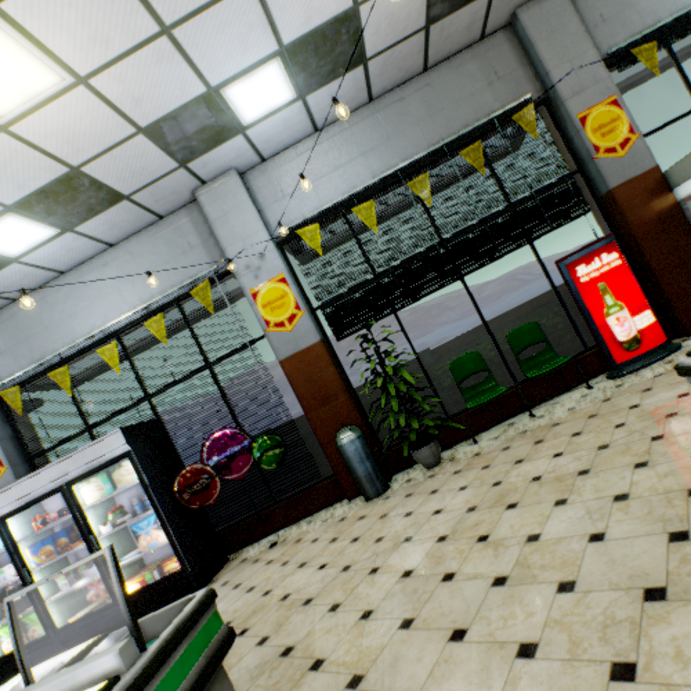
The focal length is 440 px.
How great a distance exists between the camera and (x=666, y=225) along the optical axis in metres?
5.66

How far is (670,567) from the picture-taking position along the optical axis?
6.42 ft

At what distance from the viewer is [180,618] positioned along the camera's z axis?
2.23 m

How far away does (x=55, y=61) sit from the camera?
3978 mm

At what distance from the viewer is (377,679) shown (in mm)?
2279

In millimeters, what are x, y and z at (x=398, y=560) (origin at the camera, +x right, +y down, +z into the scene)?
(446, 1767, 3544)

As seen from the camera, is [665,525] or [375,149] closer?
[665,525]

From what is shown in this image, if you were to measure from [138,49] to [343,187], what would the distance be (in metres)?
3.03

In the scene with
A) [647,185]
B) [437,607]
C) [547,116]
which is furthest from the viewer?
[547,116]

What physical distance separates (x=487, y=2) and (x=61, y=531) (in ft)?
29.4

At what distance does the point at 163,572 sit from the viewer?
596cm

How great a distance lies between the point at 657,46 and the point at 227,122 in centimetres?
582

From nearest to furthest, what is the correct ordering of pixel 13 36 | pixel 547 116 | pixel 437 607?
1. pixel 437 607
2. pixel 13 36
3. pixel 547 116

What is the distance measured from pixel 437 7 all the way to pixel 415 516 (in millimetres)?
5835

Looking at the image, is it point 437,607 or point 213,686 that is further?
point 437,607

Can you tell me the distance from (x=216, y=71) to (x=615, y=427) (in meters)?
5.34

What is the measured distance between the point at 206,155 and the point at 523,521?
18.7 feet

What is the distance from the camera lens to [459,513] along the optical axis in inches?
151

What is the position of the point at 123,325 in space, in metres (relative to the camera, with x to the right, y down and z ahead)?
(-3.37, -0.29, 7.04)

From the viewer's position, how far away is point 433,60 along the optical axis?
6271mm

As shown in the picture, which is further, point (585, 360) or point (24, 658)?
point (585, 360)

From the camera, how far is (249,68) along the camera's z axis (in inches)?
195

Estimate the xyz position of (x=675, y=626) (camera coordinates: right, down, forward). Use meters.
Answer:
(1.33, 1.13, 1.65)
